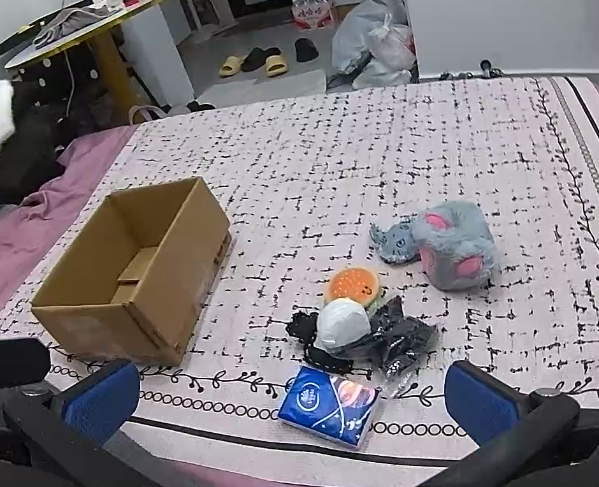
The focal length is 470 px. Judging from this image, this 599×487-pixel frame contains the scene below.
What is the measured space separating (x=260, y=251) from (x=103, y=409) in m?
0.465

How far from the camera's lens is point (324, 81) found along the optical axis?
205.2cm

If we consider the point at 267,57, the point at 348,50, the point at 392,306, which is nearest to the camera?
the point at 392,306

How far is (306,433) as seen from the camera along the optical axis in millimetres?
380

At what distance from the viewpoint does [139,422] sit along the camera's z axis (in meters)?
0.427

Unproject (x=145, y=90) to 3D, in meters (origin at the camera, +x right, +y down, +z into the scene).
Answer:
(-0.697, -0.696, 2.010)

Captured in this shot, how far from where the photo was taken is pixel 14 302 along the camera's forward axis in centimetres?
65.1

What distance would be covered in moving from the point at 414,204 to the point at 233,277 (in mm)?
235

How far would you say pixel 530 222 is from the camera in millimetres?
496

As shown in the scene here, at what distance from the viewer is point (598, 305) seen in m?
0.383

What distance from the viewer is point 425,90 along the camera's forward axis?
77.8cm

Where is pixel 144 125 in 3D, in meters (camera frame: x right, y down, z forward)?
(-0.350, -0.268, 1.019)

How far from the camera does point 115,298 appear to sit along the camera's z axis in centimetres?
57.7

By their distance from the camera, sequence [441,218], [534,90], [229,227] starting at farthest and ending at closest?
[534,90], [229,227], [441,218]

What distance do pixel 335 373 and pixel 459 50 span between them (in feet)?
5.132

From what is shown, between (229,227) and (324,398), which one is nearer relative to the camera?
(324,398)

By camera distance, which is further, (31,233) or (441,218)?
(31,233)

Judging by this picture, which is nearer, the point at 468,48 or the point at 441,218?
the point at 441,218

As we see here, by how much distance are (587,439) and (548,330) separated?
13.90 inches

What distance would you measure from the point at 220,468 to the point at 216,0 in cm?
364.1

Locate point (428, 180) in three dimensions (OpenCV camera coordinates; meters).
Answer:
(0.169, -0.083, 0.605)

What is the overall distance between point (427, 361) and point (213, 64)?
2.666 metres

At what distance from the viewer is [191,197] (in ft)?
1.683
